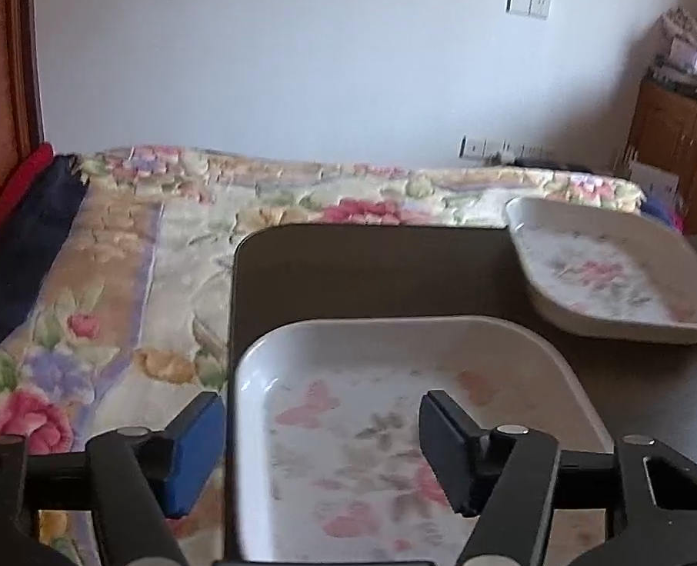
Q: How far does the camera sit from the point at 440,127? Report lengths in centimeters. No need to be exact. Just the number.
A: 204
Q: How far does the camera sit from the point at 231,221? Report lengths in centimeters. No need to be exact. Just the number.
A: 105
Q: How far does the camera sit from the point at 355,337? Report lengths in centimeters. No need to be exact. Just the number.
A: 26
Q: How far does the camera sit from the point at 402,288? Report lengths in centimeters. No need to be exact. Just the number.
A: 32
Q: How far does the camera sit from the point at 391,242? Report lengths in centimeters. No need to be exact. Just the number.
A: 36
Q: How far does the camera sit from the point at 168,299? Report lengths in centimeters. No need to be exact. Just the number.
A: 79
